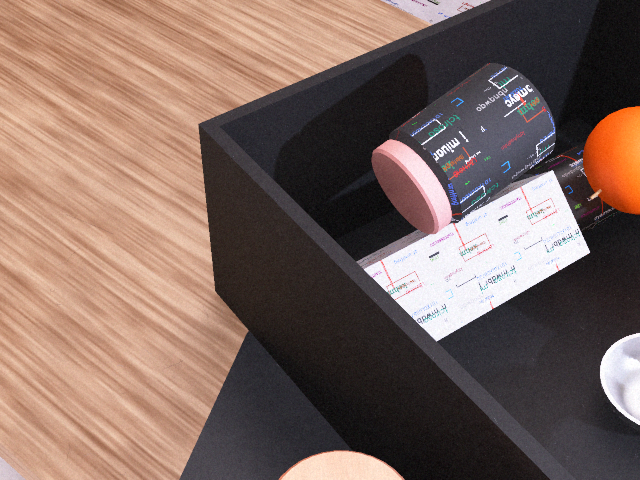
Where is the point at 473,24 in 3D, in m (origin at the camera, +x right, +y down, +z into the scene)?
(0.118, -0.166, 0.830)

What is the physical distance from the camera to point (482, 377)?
79.0cm

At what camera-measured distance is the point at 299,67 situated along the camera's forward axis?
106.5cm

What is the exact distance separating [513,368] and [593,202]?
154mm

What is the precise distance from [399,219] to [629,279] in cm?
19.3

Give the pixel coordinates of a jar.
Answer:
(464,147)

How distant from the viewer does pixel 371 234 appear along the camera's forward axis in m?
0.90

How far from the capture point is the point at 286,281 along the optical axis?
719 millimetres

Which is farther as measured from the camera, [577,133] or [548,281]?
[577,133]

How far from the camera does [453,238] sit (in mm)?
762

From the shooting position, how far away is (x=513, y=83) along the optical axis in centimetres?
73.4

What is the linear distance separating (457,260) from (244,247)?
151 millimetres

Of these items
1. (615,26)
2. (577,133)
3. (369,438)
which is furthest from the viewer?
(577,133)

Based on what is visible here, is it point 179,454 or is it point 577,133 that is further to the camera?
point 577,133

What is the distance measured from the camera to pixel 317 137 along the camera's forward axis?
2.624 feet

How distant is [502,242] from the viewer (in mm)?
778

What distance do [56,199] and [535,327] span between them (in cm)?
41.9

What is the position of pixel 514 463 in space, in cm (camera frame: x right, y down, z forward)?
(10.1, 11.6, 56.0)
